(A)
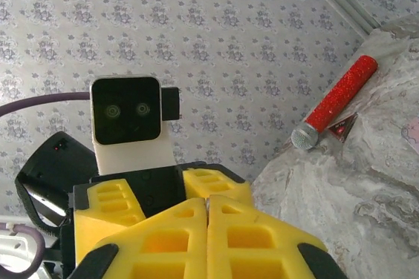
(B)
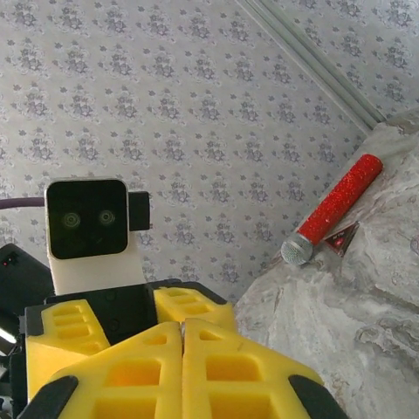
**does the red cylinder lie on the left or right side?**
right

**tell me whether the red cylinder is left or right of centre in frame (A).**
right

